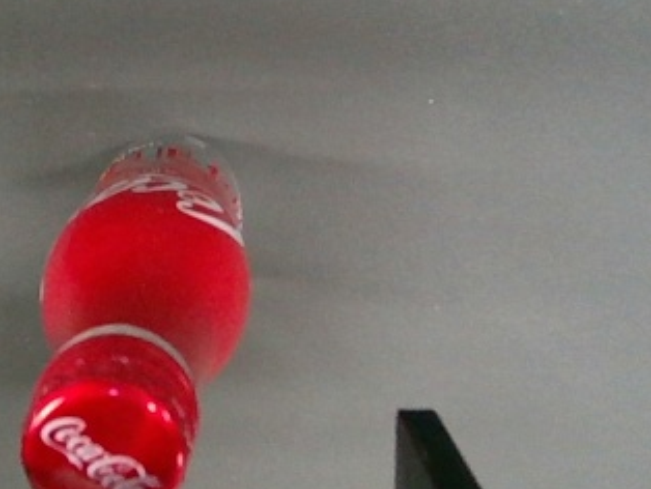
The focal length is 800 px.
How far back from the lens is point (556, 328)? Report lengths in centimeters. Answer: 33
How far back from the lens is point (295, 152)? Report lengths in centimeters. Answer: 29
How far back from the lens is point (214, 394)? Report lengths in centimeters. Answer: 32
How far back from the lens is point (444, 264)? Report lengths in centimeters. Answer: 31
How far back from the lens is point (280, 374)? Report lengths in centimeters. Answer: 32
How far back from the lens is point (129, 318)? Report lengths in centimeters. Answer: 15
